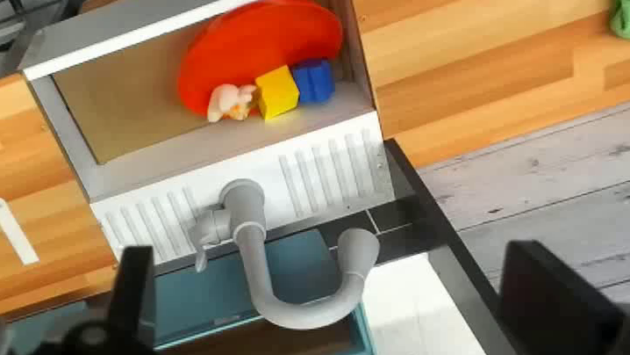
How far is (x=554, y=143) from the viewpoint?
75.2 cm

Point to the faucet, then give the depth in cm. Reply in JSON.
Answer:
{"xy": [254, 262], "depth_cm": 64.8}

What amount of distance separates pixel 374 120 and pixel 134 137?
28.0 cm

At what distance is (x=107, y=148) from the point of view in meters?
0.752

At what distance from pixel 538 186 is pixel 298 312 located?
0.293 m

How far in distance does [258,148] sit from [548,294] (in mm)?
571

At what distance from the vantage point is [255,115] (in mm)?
753

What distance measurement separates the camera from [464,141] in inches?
29.41

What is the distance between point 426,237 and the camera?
0.660m

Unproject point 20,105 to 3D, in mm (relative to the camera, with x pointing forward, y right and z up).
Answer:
(628, -301, 75)

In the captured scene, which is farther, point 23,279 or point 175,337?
point 23,279

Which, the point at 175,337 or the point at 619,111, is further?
the point at 619,111

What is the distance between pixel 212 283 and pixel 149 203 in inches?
4.56

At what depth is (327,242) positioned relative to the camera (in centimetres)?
70.8

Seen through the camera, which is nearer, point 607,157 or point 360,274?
point 360,274

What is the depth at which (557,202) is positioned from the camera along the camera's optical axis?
2.253 ft

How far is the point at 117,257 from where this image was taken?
2.422 ft

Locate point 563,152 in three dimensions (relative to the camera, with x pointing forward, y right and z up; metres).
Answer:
(0.741, 0.264, 0.026)
